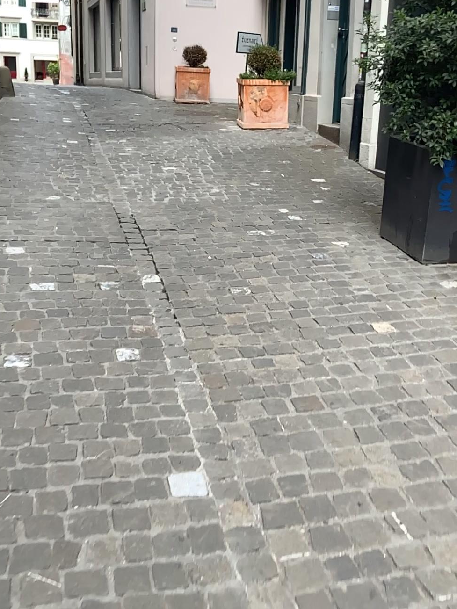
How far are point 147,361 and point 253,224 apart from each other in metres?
1.99

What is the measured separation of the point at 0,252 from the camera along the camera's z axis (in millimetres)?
3898

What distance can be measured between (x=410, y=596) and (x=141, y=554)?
665 millimetres

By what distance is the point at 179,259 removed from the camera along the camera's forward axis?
13.1 ft

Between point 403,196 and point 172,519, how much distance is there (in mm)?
2577

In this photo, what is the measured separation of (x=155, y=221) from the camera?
185 inches

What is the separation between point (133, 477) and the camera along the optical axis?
7.18 feet

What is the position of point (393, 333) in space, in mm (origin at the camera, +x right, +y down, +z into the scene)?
(694, 122, 3115)

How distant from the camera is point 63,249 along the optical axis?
4.03 meters

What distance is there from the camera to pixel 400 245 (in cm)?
410

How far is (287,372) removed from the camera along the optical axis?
2.82m

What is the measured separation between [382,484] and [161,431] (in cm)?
72

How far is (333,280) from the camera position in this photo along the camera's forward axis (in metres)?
3.70

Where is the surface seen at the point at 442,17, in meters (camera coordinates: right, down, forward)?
(1.06, -1.42, 3.60)

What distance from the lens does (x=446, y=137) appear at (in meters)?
3.61

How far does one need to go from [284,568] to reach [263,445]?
54 centimetres

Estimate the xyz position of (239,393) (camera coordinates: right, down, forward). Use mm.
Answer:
(38, 315, 2668)
